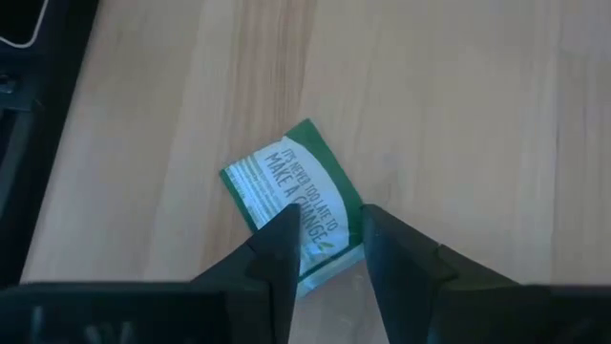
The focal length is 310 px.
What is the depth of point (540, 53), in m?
0.106
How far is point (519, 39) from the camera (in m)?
0.107
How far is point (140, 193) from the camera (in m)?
0.108
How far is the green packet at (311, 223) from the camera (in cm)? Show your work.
Actual span ≈ 4.7 cm
Edges: (265, 147), (341, 271)
Span in pixels = √((341 - 265)² + (271 - 147)²) = 145 px
Depth = focal length · actual span / span in pixels = 310 · 4.7 / 145 = 10.0 cm
